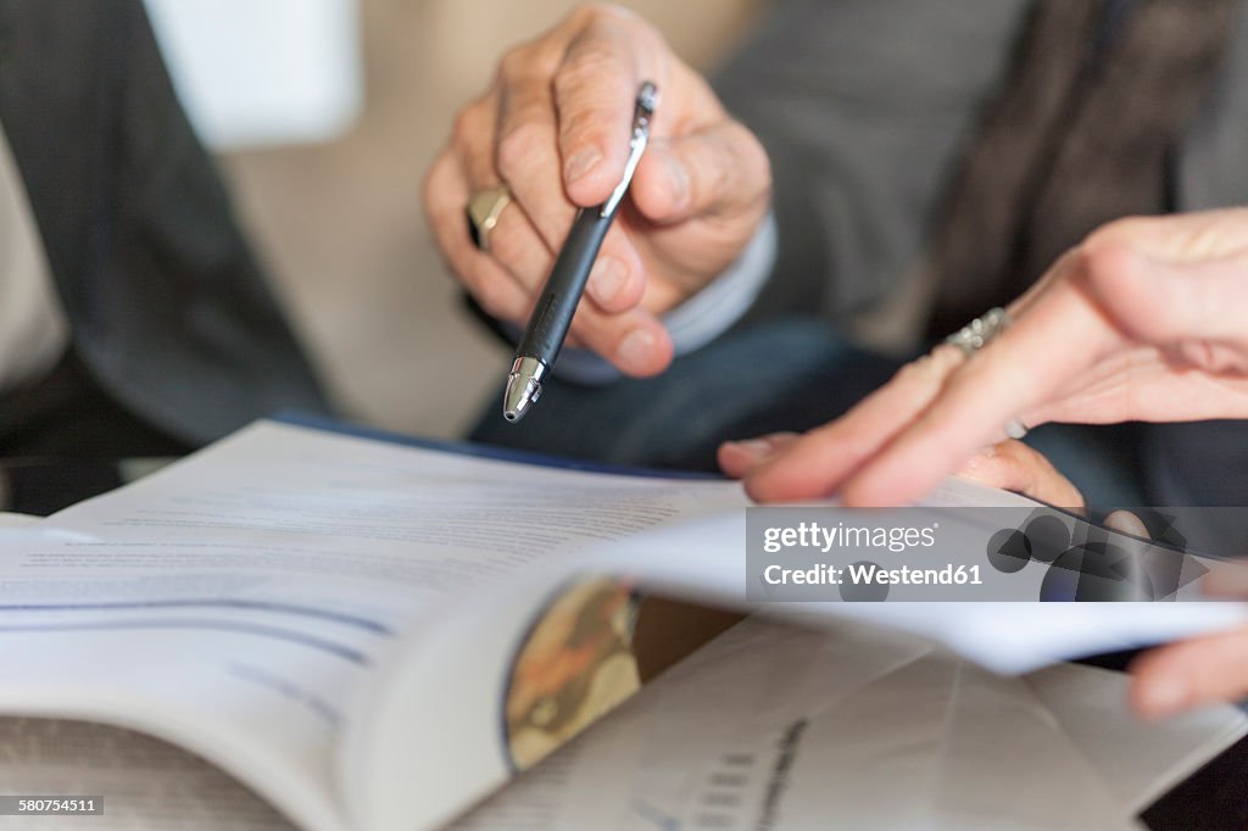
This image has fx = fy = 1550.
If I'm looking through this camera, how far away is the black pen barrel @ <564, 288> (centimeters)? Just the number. 48.7
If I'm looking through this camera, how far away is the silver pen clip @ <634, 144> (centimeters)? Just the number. 51.8
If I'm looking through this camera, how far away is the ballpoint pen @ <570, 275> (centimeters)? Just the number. 49.0
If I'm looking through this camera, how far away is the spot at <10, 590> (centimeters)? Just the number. 43.4
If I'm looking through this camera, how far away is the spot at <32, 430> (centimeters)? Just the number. 62.5
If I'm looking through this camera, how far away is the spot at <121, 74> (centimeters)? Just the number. 65.6
